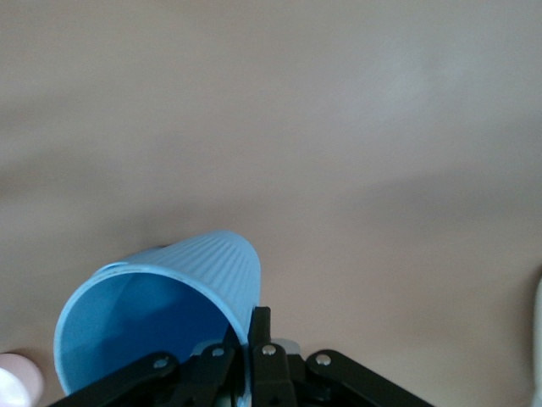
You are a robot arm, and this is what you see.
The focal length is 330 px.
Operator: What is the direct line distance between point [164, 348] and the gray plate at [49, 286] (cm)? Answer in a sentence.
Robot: I'd need a view that shows the gray plate, and this one doesn't.
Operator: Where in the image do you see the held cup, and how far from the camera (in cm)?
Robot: [161, 309], 19.4 cm
